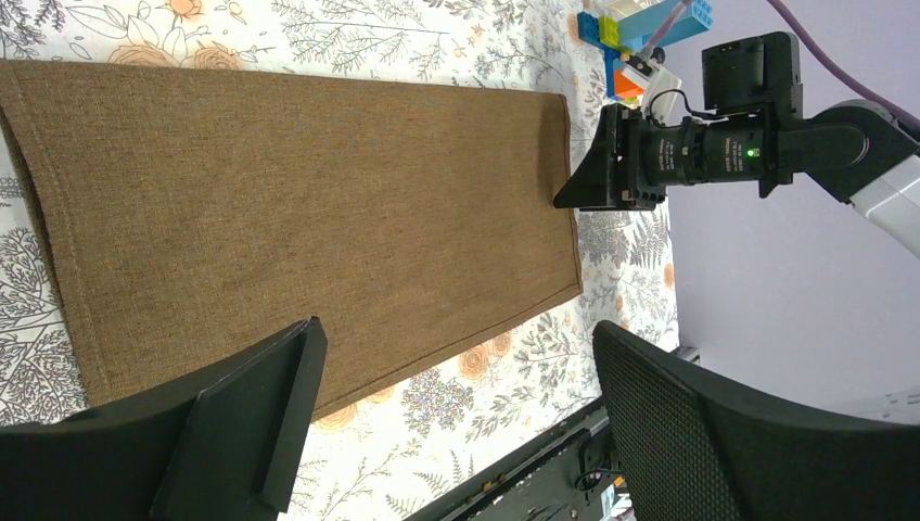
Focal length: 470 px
What's the lateral misalignment of the floral table cover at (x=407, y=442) relative to the jaws? Answer: 4.3 centimetres to the left.
I need the approach-axis distance from the fingertips to the floral table cover. Answer: 5.4 centimetres.
Measure the sideways offset of the fabric at (x=295, y=198) from the jaws. Answer: 11.4 centimetres to the left.
what is distance of the fabric at (x=295, y=198) to the camera Answer: 32.3 centimetres.
